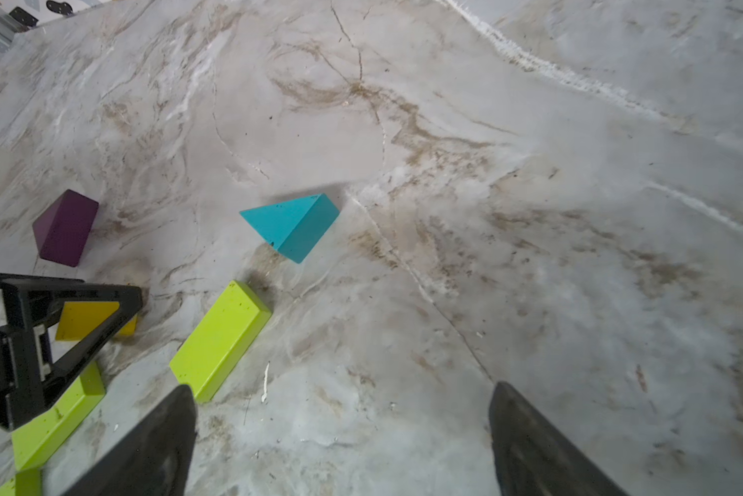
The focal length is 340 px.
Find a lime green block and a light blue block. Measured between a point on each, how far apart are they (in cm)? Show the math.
Lime green block: pixel (225, 332), depth ≈ 19.6 cm
Light blue block: pixel (292, 223), depth ≈ 19.2 cm
Offset in the image plane ≈ 7.1 cm
Depth offset = 19.6 − 19.2 = 0.4 cm
Straight-line distance = √(offset in the image plane² + depth offset²) = √(7.1² + 0.4²) = 7.1 cm
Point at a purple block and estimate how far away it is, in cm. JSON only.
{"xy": [62, 226], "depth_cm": 28.0}
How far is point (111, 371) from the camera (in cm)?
23.3
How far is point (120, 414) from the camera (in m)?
0.217
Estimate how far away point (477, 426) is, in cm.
15.1
